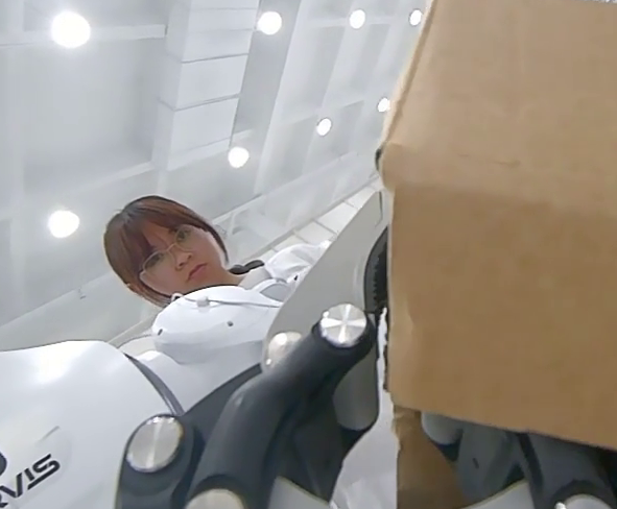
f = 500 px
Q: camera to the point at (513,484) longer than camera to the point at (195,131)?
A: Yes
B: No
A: B
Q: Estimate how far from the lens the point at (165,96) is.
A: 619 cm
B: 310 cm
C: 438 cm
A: C
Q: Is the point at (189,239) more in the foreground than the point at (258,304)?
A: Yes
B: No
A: B
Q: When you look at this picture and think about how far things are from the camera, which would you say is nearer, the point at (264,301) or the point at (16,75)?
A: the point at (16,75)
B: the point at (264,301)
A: B
